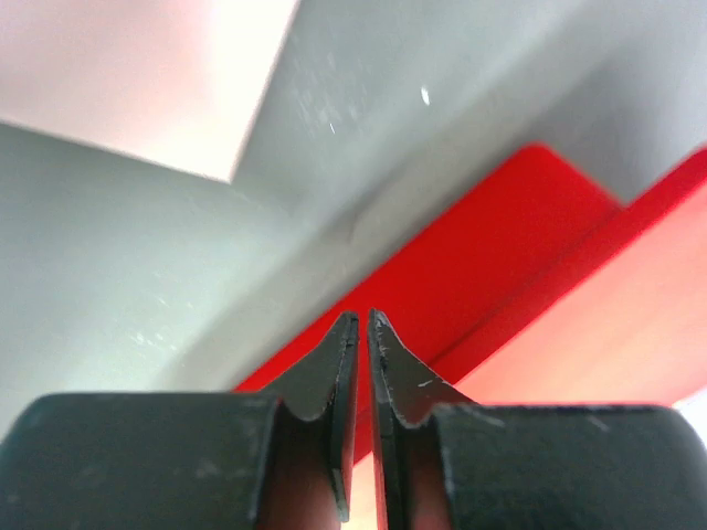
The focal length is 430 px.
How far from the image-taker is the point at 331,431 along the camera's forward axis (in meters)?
0.073

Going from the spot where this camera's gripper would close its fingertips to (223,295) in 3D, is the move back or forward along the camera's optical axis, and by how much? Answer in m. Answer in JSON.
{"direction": "forward", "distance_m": 0.030}

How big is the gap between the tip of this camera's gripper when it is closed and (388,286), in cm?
4.5

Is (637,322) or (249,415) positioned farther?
(637,322)

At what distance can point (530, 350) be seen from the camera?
15.4cm

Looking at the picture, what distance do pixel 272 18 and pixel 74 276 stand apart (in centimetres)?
11.1

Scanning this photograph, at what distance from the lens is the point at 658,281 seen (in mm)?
154

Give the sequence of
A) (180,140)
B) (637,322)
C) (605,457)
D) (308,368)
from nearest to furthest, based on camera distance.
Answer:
(605,457) < (308,368) < (180,140) < (637,322)

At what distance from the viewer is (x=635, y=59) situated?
0.562ft

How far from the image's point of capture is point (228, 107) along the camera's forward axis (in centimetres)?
11.4

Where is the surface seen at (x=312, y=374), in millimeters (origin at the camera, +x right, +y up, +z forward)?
(-10, -23, 90)

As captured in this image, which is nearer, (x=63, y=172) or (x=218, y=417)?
(x=218, y=417)

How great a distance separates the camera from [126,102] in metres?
0.104

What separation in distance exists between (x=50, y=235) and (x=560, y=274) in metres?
0.166

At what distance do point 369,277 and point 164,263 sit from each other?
0.088 metres

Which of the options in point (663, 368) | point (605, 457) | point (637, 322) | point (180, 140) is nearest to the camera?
point (605, 457)

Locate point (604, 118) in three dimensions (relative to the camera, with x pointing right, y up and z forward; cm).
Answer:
(10.8, 6.5, 18.8)

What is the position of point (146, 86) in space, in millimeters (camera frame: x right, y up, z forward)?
(-52, 44, 104)

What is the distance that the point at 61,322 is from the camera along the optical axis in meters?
0.160

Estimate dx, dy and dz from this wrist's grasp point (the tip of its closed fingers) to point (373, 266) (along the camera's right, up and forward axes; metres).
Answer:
(0.006, 0.019, 0.050)

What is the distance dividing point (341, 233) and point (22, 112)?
0.110 m

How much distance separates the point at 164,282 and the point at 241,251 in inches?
1.23

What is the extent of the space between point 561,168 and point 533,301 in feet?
0.193

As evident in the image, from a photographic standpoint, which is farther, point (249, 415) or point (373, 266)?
point (373, 266)

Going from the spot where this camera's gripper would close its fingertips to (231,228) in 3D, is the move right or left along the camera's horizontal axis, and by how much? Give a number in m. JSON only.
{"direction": "left", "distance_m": 0.048}

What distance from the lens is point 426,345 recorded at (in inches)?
6.49

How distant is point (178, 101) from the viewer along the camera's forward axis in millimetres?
108
